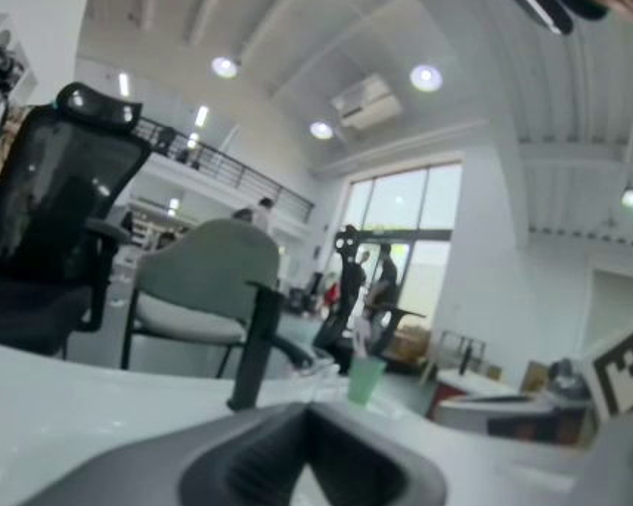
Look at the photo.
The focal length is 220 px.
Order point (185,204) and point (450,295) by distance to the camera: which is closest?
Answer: point (450,295)
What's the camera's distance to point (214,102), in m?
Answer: 4.9 m
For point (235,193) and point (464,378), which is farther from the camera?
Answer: point (235,193)
